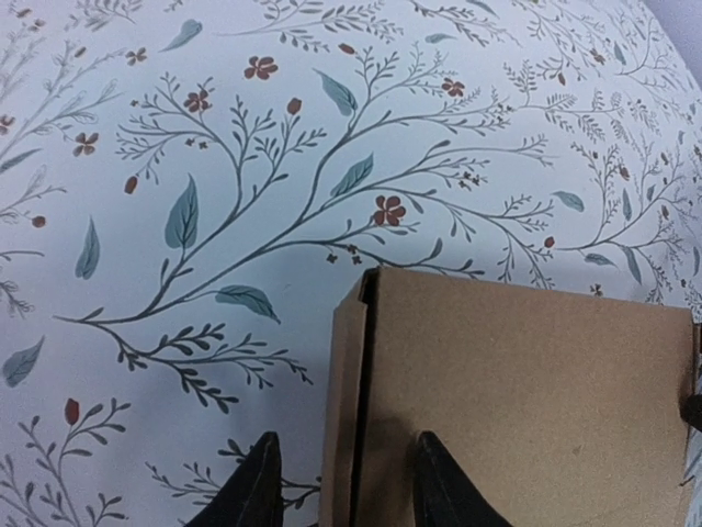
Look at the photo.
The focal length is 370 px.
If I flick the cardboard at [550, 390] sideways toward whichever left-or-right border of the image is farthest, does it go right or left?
left
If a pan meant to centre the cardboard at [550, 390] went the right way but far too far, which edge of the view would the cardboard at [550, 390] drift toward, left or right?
left
